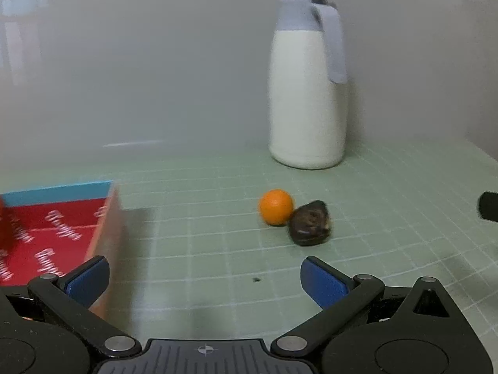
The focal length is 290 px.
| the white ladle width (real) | White ladle not found. |
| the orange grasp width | 38 mm. |
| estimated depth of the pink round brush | Not in the image. |
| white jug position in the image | column 308, row 84 |
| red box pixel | column 22, row 243 |
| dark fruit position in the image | column 308, row 223 |
